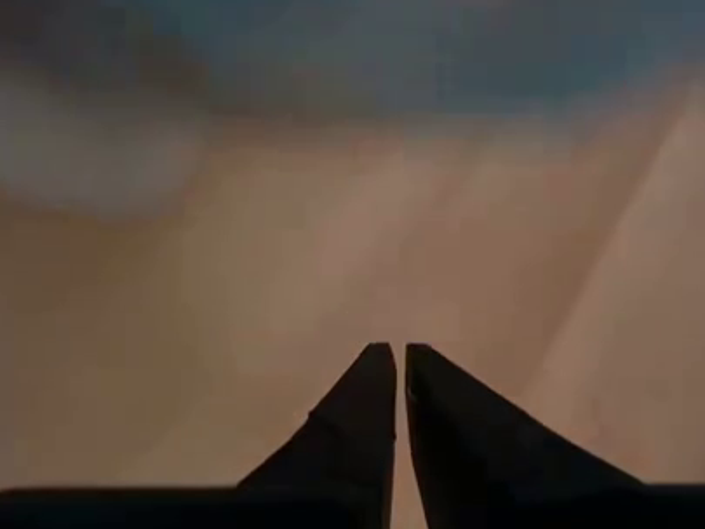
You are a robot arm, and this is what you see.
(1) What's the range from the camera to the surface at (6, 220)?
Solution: 20.5 centimetres.
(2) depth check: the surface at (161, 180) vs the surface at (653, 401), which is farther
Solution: The surface at (653, 401).
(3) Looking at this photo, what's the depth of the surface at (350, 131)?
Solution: 26.2 centimetres.
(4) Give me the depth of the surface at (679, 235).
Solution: 32.8 centimetres.
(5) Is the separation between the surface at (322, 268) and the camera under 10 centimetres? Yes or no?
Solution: No.
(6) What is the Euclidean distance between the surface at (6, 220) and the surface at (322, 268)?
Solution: 12.3 centimetres.
